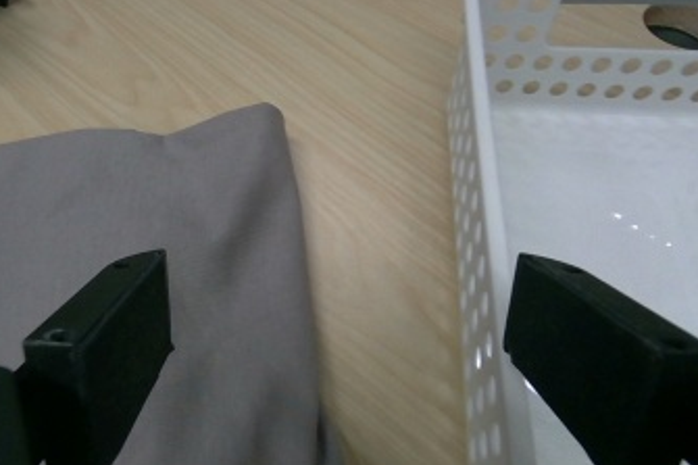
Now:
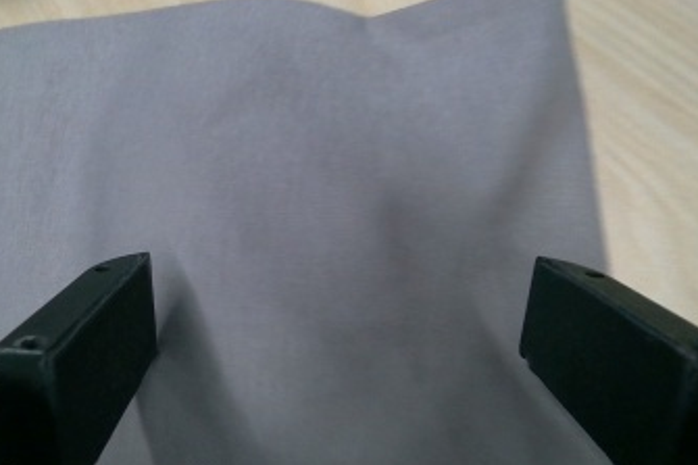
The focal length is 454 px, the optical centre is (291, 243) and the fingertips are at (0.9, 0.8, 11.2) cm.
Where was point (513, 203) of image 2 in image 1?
[242, 244]
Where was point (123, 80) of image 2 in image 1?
out of view
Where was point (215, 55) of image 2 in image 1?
[57, 170]
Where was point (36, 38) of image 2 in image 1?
out of view
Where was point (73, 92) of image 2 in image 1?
out of view
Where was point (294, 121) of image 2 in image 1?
[104, 209]
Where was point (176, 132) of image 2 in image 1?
[31, 223]
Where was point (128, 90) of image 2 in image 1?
out of view
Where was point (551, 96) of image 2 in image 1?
[267, 177]
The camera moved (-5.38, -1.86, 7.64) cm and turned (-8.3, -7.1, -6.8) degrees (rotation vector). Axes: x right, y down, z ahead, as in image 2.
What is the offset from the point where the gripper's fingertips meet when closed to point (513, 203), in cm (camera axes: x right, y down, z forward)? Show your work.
Same point in image 1: (242, 244)
Lens distortion: small
Without the rotation = (242, 244) rotated by (8.3, 7.1, 6.8) degrees = (302, 176)
Parallax in x = 302 - 513 = -211 px
Pixels from centre = 302 - 291 = 11 px
Depth = (focal length * move right - pixels from centre * move ahead) / parallax = (454 * (-5.38) - 11 * 7.64) / (-211) = (-2442.52 - 84.04) / (-211) = -2526.56 / (-211) = 12.0 cm
Right of the camera = (x - centre x) * depth / focal length = (513 - 291) * 12.0 / 454 = 5.9 cm
Down from the camera = (y - centre y) * depth / focal length = (203 - 243) * 12.0 / 454 = -1.1 cm
Offset = (right, down, depth) - fingertips = (5.9, -1.1, 12.0) - (0.9, 0.8, 11.2) = (5.0, -1.9, 0.8) cm
Would the fingertips close on that exact spot? maybe
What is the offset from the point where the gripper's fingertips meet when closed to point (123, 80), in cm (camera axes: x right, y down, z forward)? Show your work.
Same point in image 1: out of view, so can't triangulate
Depth ≈ 14.9 cm
Right of the camera = (x - centre x) * depth / focal length = (123 - 291) * 14.9 / 454 = -5.5 cm
Down from the camera = (y - centre y) * depth / focal length = (80 - 243) * 14.9 / 454 = -5.3 cm
Offset = (right, down, depth) - fingertips = (-5.5, -5.3, 14.9) - (0.9, 0.8, 11.2) = (-6.4, -6.1, 3.7) cm
Would the fingertips close on that exact spot? no
